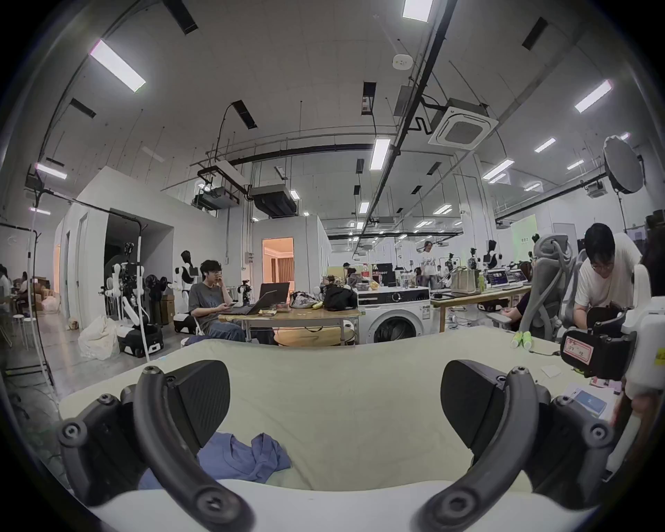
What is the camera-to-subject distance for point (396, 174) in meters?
7.471

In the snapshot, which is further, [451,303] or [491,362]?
[451,303]

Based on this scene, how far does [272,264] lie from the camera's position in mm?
6758

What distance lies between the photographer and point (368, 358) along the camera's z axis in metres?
0.883

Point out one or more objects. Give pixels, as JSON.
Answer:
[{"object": "blue short-sleeved shirt", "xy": [245, 459]}]

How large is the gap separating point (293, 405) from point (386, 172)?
5.397 metres

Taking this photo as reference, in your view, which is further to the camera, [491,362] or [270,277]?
[270,277]

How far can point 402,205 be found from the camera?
29.334ft

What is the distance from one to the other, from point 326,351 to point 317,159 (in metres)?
6.896

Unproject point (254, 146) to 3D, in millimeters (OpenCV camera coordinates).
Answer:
(-2365, -3655, 4968)

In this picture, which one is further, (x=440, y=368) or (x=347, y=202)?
(x=347, y=202)

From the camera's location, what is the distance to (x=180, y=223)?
400.1cm

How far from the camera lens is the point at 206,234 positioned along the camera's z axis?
5037 millimetres

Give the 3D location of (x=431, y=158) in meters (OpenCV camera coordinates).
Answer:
(3.720, -4.109, 6.130)

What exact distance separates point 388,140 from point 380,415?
3.970 meters

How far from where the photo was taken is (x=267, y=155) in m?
3.748

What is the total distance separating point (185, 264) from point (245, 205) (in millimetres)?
3540

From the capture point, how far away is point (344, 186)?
26.506 feet
